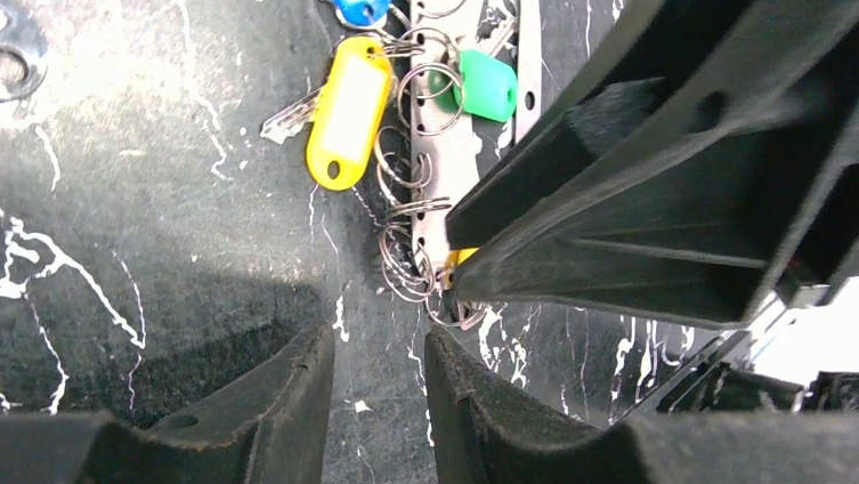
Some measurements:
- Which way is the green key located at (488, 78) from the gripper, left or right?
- Easy: right.
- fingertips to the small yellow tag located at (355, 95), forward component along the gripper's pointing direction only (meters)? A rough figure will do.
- 0.06 meters along the approach axis.
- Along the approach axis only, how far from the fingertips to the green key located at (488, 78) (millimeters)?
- 96 millimeters or so.
